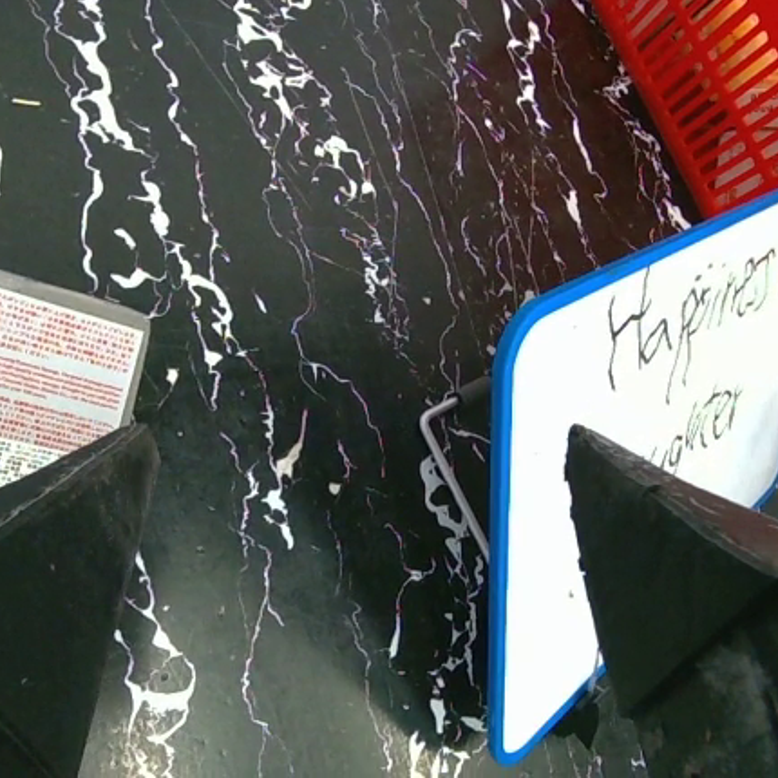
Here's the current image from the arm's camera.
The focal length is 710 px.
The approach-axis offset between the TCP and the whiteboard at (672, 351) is 0.106 meters.
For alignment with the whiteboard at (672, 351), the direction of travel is right.
